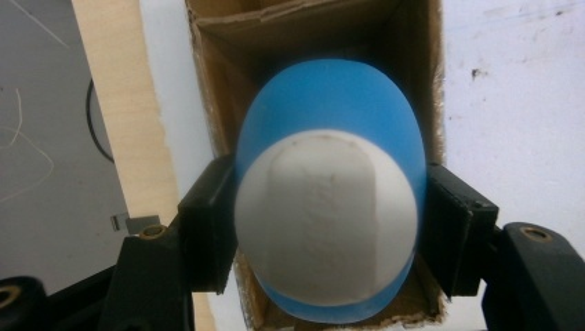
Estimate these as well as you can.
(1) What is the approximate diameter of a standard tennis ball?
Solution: About 6.7 centimetres
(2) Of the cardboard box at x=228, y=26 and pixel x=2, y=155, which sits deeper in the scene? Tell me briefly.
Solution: Pixel x=2, y=155, by depth.
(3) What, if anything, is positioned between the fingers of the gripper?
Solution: A rounded blue object with a white, round top is between the gripper's fingers.
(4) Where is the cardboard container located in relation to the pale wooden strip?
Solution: The cardboard container is to the right of the pale wooden strip.
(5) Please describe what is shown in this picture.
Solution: The picture shows a black gripper with its fingers on either side of a blue and white object, above an open cardboard box on a white surface.
